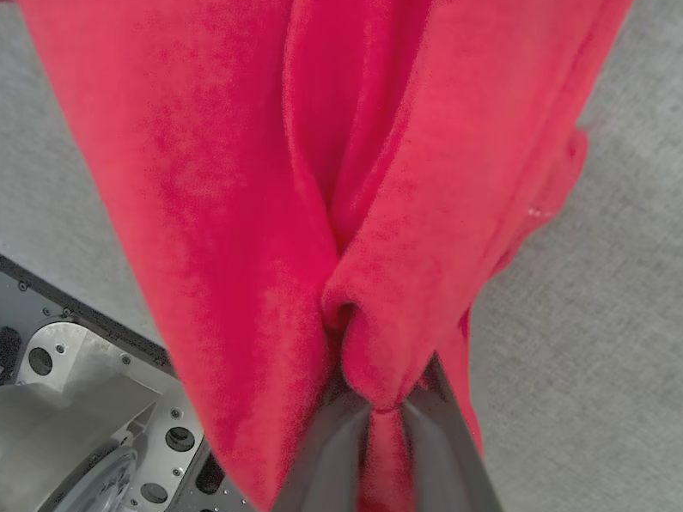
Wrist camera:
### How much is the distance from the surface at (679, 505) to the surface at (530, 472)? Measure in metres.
0.049 metres or so.

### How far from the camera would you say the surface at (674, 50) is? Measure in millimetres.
Looks like 97 millimetres.

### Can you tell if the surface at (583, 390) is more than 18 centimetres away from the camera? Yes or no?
No.

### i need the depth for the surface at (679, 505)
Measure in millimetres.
Maybe 125 millimetres.

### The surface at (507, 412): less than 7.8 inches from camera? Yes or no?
Yes.

